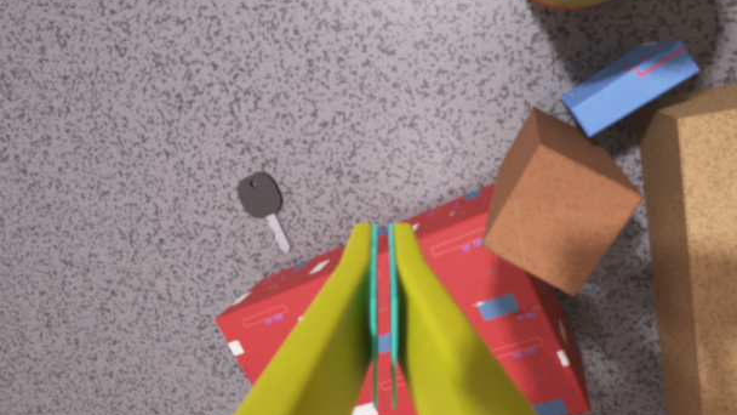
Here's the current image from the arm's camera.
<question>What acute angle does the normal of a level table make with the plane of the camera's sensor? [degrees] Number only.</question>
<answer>66</answer>
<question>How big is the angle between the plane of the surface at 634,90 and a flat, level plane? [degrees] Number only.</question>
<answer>0</answer>
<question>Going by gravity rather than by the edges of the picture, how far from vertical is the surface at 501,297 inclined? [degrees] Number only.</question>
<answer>90</answer>
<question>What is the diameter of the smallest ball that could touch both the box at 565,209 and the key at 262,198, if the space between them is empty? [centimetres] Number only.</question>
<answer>12.9</answer>
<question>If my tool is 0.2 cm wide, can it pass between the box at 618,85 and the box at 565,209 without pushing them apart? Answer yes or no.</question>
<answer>Yes.</answer>
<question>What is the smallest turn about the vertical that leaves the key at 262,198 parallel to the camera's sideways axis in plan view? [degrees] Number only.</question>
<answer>64</answer>
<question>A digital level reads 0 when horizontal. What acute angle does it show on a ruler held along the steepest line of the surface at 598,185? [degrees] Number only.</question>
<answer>1</answer>
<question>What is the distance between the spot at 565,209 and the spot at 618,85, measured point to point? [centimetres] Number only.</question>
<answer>6.7</answer>
